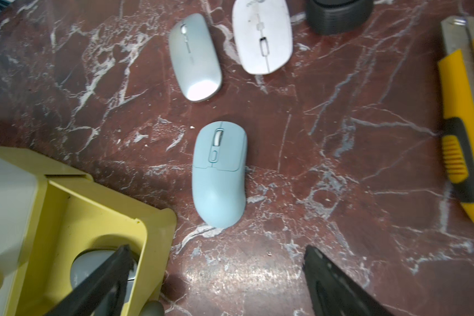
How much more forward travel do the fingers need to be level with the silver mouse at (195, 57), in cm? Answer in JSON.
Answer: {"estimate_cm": 18.4}
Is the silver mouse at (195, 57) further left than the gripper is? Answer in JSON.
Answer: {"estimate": true}
